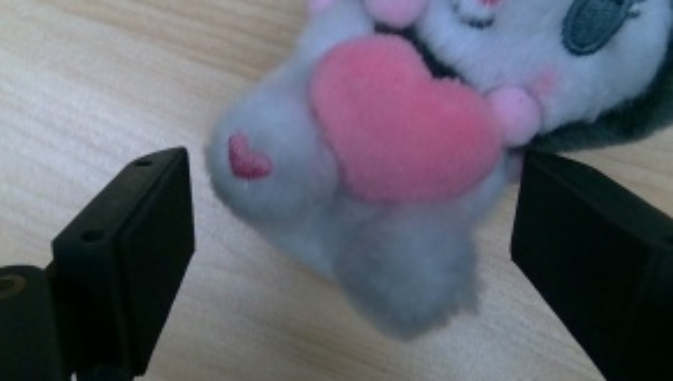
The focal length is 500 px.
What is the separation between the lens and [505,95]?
0.083 meters

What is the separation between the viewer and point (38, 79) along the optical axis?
13.0 centimetres

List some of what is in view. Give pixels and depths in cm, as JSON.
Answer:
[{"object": "plush toy", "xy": [468, 61], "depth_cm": 8.5}]

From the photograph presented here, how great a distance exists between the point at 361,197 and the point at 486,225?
0.221 ft

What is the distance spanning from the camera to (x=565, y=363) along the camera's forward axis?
0.147 metres

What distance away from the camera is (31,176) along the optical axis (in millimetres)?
136

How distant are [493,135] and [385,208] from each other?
0.068 ft

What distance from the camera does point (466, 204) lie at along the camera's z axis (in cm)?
8.5

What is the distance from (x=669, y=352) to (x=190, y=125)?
112 millimetres

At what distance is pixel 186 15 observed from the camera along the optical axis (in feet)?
0.416

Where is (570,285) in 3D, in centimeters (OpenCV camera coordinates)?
(3.8, 1.5, 8.4)

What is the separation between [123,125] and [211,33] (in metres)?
0.035

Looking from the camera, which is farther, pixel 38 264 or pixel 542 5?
pixel 38 264

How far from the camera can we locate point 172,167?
3.43 inches

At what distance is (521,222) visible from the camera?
0.096 meters

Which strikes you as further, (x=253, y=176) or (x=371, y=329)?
(x=371, y=329)

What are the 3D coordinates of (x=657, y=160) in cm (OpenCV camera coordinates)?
(8.4, -0.8, 13.5)

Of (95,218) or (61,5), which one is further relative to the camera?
(61,5)
